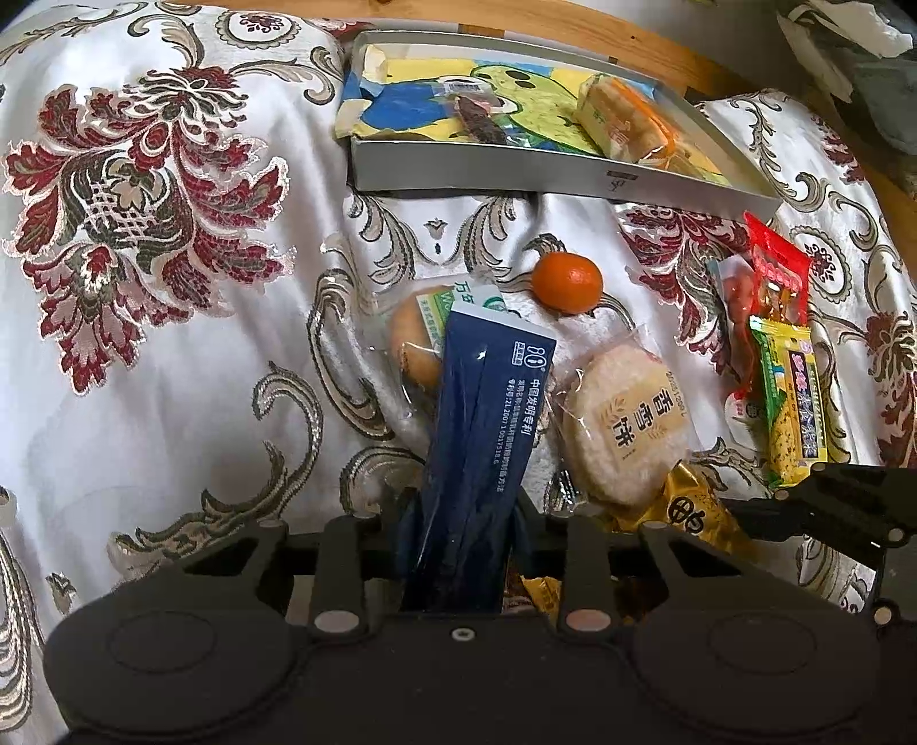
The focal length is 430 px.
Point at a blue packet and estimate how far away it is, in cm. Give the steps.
Pixel: (488, 401)
Endpoints: (428, 454), (523, 476)
Span in pixels = √((523 - 428)² + (476 - 454)²) = 98 px
Physical span ≈ 3.1 cm
Distance = focal length · physical span / span in pixels = 430 · 3.1 / 98 = 13.6 cm
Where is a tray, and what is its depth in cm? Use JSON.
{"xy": [516, 171], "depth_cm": 23.0}
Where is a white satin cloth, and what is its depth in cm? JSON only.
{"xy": [171, 356], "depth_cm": 13.4}
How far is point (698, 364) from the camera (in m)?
0.239
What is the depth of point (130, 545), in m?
0.113
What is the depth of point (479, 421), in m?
0.141
